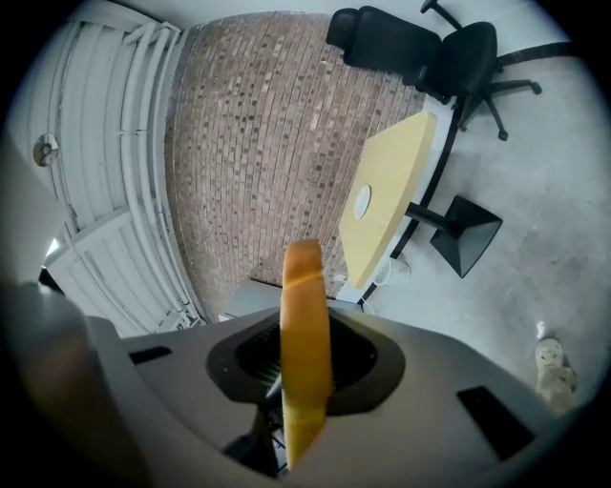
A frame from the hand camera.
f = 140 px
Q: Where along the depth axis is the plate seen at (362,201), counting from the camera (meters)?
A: The plate seen at (362,201) has a depth from the camera of 0.631 m.
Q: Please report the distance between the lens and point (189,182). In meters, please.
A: From the viewpoint of this photo, point (189,182) is 1.190 m away.
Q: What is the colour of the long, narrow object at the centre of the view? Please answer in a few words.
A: Orange-yellow
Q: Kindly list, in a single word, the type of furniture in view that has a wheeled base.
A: Chair
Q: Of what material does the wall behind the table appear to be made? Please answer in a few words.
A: Brick
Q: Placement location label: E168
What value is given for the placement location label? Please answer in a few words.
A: E168
